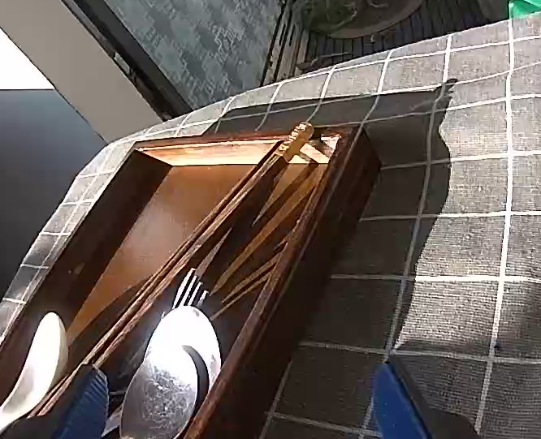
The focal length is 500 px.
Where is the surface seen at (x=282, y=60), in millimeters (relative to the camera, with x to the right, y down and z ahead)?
(38, -467, 1415)

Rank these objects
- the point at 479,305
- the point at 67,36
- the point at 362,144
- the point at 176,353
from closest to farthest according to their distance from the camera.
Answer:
the point at 479,305
the point at 176,353
the point at 362,144
the point at 67,36

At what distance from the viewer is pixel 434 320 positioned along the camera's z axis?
17.9cm

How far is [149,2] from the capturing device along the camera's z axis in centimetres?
92.1

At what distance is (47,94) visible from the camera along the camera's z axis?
2.069 ft

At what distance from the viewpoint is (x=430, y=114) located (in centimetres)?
24.2

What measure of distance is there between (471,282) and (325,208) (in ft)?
0.23

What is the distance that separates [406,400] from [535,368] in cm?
8.0

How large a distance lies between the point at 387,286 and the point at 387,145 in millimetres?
83

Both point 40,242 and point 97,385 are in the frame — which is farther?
point 40,242

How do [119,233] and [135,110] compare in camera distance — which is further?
[135,110]

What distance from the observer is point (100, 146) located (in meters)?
0.70

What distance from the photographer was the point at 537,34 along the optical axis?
0.805 feet

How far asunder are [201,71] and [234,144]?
2.715ft

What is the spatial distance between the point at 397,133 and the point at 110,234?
0.618 feet

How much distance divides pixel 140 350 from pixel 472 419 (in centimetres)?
14.0

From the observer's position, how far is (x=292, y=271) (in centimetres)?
19.6

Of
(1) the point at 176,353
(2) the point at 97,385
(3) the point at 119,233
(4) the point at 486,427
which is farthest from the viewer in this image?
(3) the point at 119,233

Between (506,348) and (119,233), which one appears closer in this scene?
(506,348)

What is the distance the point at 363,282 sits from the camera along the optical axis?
0.679 feet

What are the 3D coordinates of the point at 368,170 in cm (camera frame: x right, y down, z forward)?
(4.7, -2.4, 23.7)

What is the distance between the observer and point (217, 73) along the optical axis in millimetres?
1106

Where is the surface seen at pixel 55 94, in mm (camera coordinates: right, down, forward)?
(-294, -175, 628)
